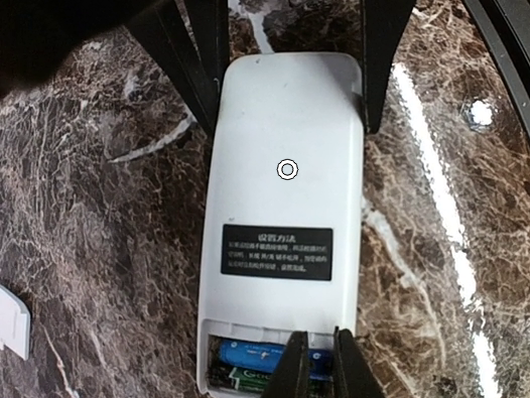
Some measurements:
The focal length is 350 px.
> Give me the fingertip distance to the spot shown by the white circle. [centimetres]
5.6 cm
